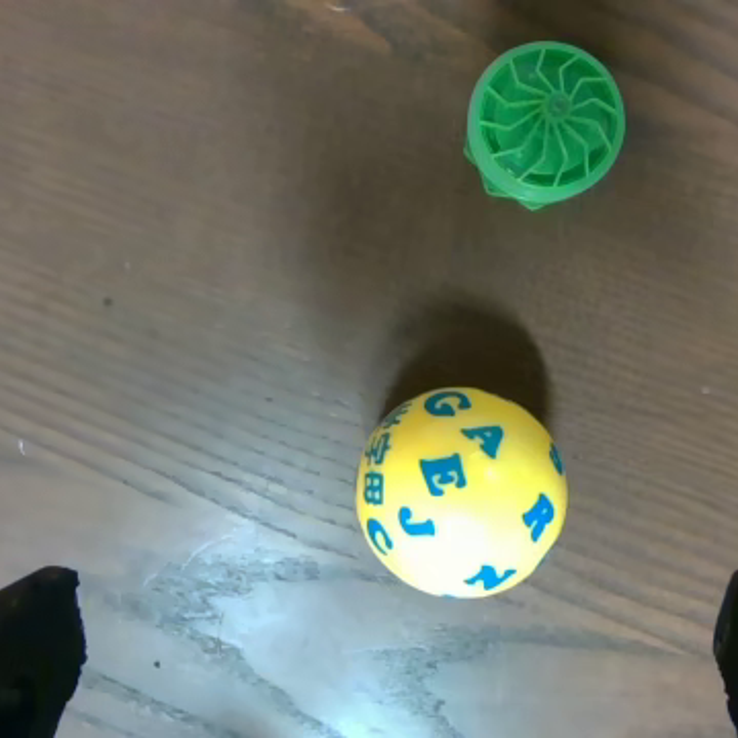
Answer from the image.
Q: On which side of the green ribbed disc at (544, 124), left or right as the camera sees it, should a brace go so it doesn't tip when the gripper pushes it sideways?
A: right
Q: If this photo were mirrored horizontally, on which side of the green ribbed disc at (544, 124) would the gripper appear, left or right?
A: right
